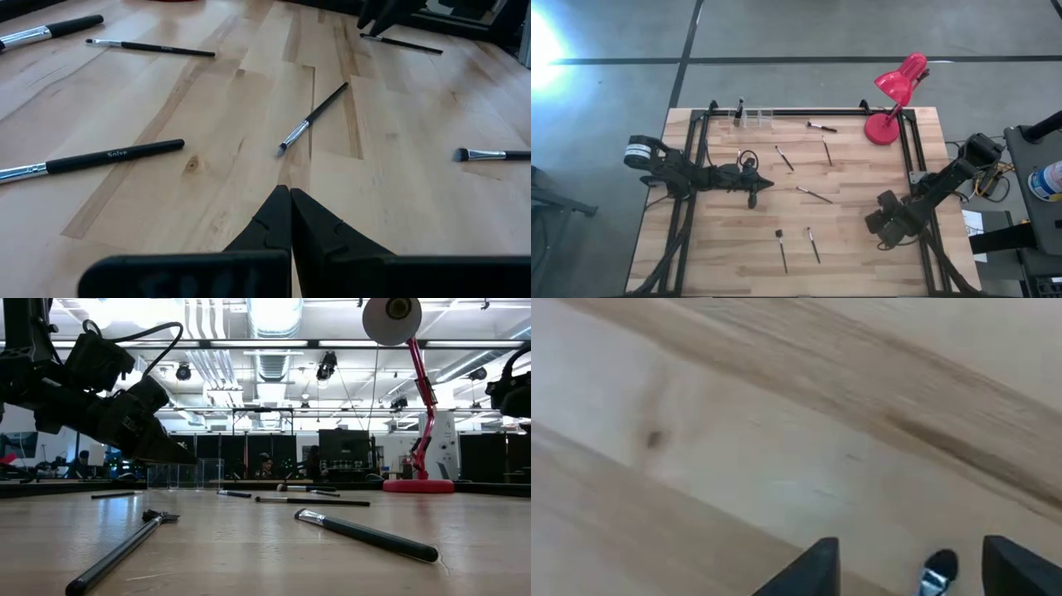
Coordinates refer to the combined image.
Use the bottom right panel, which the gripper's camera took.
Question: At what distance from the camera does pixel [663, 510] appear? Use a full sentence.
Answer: The camera is separated from pixel [663, 510] by 13.1 cm.

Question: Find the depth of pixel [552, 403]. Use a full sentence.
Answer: The range from the camera to pixel [552, 403] is 14.0 cm.

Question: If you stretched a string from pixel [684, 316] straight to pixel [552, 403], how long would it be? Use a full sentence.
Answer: The segment joining pixel [684, 316] and pixel [552, 403] has a length of 4.3 cm.

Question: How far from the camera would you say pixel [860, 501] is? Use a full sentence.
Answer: The camera is separated from pixel [860, 501] by 12.0 cm.

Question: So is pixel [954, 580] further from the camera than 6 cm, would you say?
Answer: yes

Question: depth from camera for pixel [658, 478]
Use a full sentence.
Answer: In camera coordinates, pixel [658, 478] has a depth of 13.2 cm.

